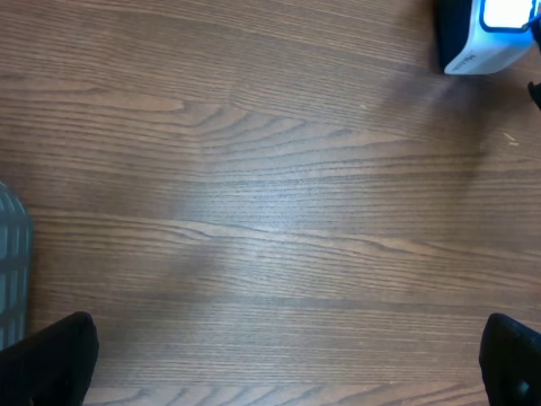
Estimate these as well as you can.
Prompt: Tell me which of point [436, 261] and point [188, 282] sits nearer to the lens.
Response: Point [188, 282]

